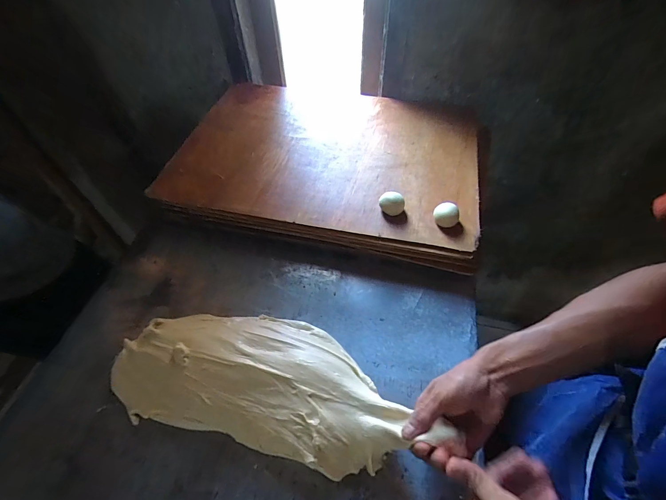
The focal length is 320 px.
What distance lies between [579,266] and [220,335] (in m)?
1.245

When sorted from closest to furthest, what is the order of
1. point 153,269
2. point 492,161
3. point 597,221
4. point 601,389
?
point 601,389, point 153,269, point 492,161, point 597,221

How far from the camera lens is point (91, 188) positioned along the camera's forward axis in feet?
4.877

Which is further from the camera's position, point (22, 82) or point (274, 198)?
point (22, 82)

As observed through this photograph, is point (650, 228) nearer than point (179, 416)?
No

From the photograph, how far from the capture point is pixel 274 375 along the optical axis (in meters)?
0.420

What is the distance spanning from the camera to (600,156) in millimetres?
861

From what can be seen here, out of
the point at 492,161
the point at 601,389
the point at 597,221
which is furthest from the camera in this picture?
the point at 597,221

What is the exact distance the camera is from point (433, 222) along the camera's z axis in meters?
0.552

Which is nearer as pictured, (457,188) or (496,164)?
(457,188)

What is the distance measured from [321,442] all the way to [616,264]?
4.142 feet

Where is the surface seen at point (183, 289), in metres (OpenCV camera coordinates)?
(-0.257, 0.068, 0.552)

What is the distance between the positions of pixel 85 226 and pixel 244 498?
5.797 feet

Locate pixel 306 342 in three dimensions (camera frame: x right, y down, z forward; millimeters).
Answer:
(-38, 132, 459)

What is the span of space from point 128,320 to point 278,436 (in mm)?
323

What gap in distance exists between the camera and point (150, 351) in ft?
1.511

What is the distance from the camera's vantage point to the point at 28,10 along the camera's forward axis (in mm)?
833

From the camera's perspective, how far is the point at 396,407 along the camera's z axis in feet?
1.258

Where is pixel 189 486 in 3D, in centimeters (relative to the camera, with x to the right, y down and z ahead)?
(-17.2, 28.3, 38.6)

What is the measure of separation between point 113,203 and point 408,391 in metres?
1.665

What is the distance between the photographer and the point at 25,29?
2.855 feet

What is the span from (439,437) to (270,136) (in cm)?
62.8

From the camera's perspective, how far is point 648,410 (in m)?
0.294
